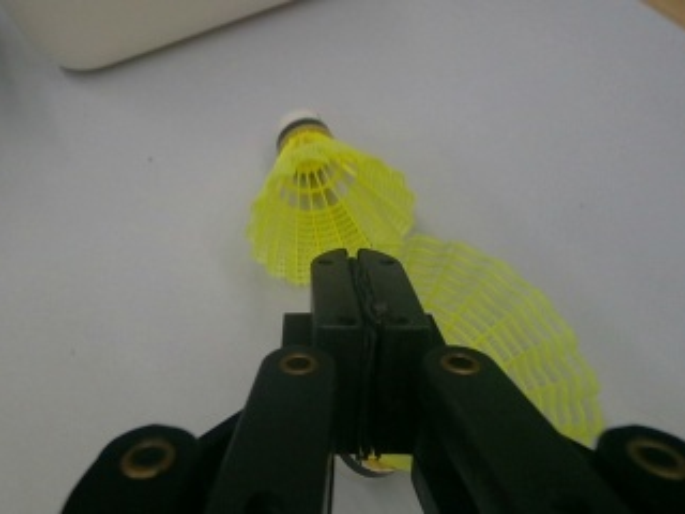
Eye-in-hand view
Given the spot at pixel (x=585, y=348) and the white plastic bin at (x=127, y=26), return the one closer to the camera. Answer: The spot at pixel (x=585, y=348)
Report the depth value at the yellow shuttlecock at (x=326, y=198). Roughly is fine. Answer: 8 inches
From the camera's point of view, is the spot at pixel (x=379, y=420) more than 7 inches away? True or false? Answer: False
